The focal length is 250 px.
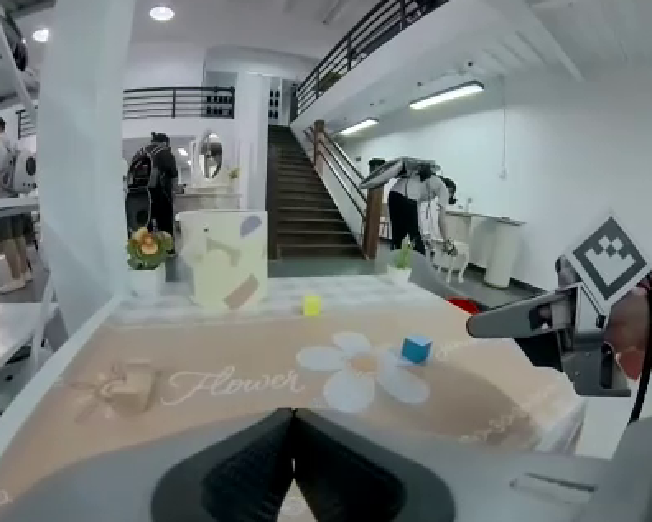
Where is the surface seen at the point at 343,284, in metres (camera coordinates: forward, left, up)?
(0.674, -0.048, -0.062)

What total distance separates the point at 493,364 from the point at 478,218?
326.5cm

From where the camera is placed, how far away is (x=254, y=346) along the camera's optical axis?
341mm

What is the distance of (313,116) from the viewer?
4905 mm

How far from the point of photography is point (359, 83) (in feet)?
11.254

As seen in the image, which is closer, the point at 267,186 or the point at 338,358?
the point at 338,358

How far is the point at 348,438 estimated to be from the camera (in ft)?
0.237

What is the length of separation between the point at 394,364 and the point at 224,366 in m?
0.235

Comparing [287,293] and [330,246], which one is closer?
[287,293]

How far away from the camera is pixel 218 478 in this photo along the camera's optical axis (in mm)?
50

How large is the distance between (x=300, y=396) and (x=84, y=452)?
0.231 meters

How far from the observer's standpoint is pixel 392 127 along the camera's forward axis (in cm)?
434.3

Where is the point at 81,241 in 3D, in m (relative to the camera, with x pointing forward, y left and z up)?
(0.554, 0.742, 0.084)

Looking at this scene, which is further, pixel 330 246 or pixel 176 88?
pixel 176 88

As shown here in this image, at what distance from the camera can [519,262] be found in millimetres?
2661

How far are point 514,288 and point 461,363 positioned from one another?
297.7cm

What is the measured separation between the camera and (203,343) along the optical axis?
0.330m

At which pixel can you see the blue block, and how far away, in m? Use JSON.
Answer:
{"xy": [417, 349], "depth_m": 0.344}
